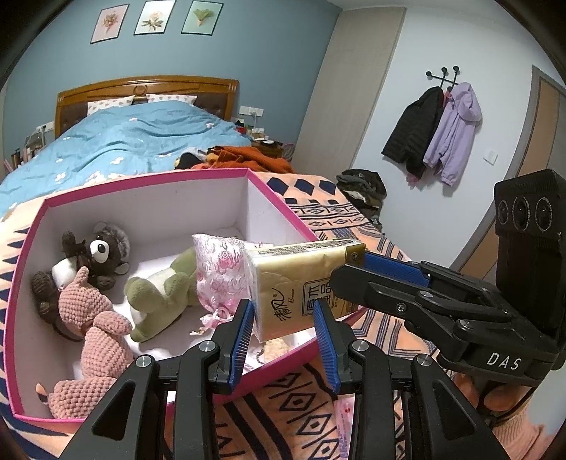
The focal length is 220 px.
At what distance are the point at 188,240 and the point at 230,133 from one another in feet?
4.077

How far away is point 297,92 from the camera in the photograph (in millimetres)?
1876

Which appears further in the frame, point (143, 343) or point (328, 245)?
point (143, 343)

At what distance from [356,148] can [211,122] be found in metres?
1.193

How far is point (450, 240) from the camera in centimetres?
111.4

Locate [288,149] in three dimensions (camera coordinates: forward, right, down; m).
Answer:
(2.329, 0.038, -1.159)

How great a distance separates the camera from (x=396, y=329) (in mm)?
284

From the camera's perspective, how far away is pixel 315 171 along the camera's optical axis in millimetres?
2132

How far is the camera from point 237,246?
0.619ft

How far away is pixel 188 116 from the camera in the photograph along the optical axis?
126.9 centimetres

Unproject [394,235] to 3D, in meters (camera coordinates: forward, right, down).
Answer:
(1.491, 0.819, -0.108)

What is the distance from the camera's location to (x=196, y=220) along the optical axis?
11.53 inches

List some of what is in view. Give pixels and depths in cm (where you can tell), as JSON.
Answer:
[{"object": "pink pouch", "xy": [219, 272], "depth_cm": 17.6}, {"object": "pink box", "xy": [148, 178], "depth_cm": 21.3}, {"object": "brown bear", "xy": [95, 254]}]

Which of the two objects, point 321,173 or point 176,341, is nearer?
point 176,341

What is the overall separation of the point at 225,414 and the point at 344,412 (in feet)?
0.370

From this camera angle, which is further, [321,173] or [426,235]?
[321,173]

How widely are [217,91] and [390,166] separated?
1606 mm

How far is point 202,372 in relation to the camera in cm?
6.1
